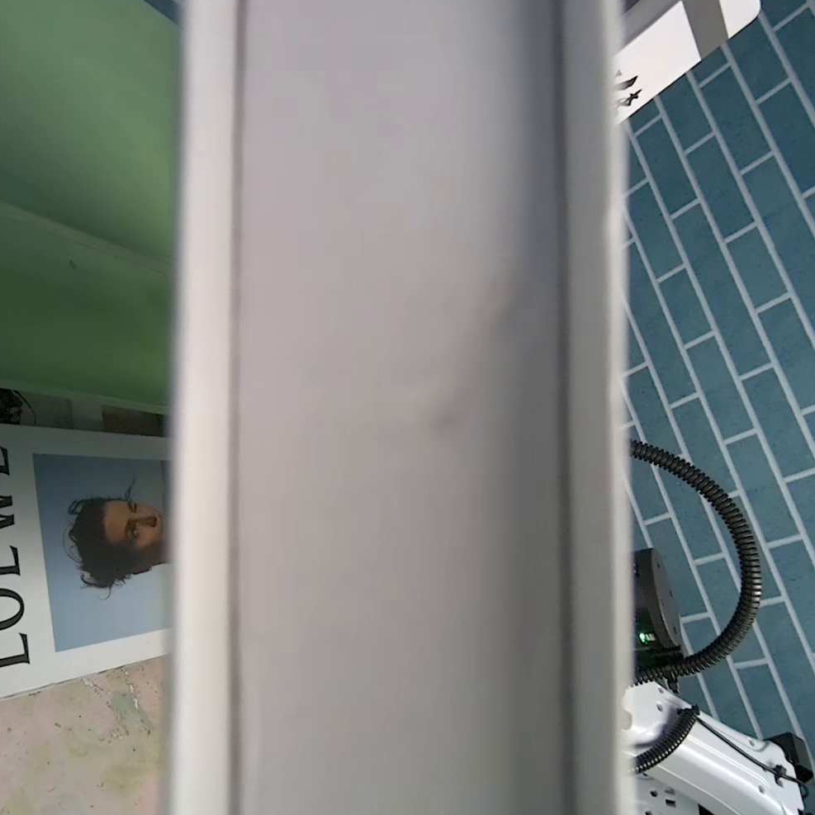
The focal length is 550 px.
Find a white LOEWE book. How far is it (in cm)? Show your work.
Position in the image: (37, 590)
Opposite edges: (32, 428), (38, 688)
Apparent span = sqrt((38 - 32)^2 + (688 - 428)^2) = 260 px
True span ≈ 17.1 cm
Distance = focal length * true span / apparent span = 550 * 17.1 / 260 = 36.2 cm
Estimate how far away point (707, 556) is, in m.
0.72
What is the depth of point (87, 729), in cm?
45.2
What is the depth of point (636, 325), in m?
0.76
